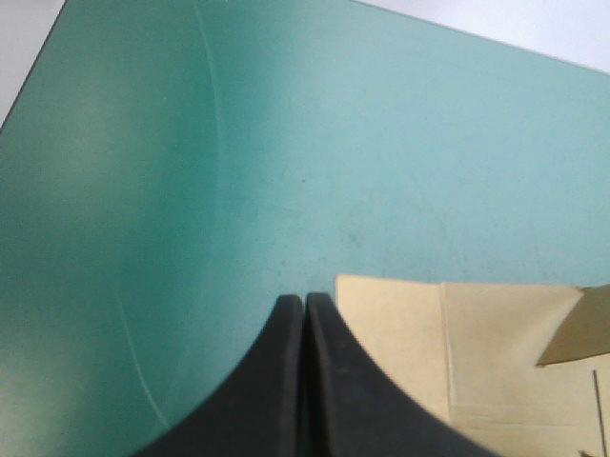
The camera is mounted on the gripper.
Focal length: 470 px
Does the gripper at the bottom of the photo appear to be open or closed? It appears closed.
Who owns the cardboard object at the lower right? The photo does not show who owns the cardboard object, so I cannot tell.
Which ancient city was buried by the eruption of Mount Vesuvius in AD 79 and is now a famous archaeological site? The Roman city of Pompeii was buried by that eruption.
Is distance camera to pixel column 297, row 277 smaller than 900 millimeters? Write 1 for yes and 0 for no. 1
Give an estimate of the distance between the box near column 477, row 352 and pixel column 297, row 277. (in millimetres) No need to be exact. 160 millimeters
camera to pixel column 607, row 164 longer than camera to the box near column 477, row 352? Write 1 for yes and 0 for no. 1
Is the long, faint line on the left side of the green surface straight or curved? Curved
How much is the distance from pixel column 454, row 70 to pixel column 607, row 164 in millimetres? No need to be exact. 191 millimeters
